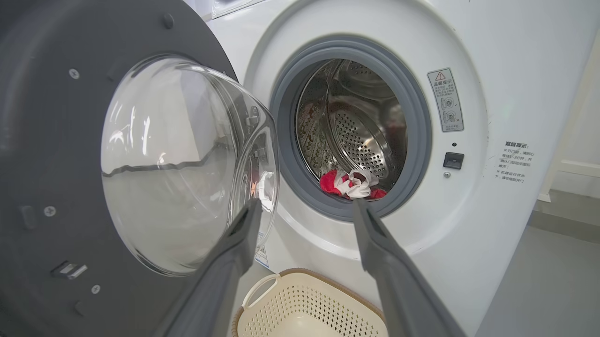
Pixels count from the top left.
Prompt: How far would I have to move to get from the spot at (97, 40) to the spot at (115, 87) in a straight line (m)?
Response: That's roughly 0.040 m.

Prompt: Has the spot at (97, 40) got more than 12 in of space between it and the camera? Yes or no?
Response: no

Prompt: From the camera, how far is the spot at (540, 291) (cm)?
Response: 61.8 cm, roughly.

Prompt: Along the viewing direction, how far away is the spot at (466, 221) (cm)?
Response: 30.9 cm, roughly.

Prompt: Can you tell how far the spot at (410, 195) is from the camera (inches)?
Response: I'd estimate 14.5 in.

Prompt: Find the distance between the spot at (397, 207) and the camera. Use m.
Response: Approximately 0.387 m.

